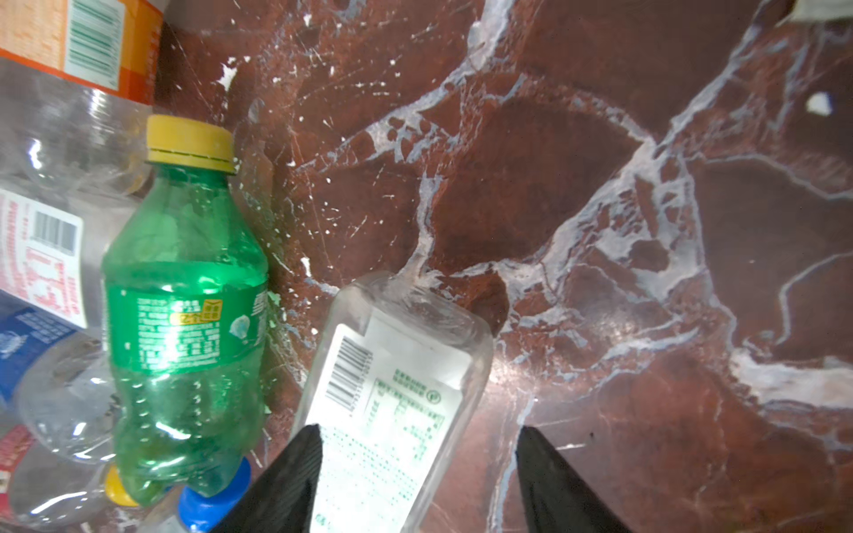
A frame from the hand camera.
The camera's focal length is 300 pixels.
### To tow the yellow cap at x=191, y=143 toward the nearer side edge of the picture, do you pull it left? Return JSON.
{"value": "yes"}

### Pushing it away from the image centre, which direction does the green bottle at x=185, y=261 go: left or right? Return JSON.
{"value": "left"}

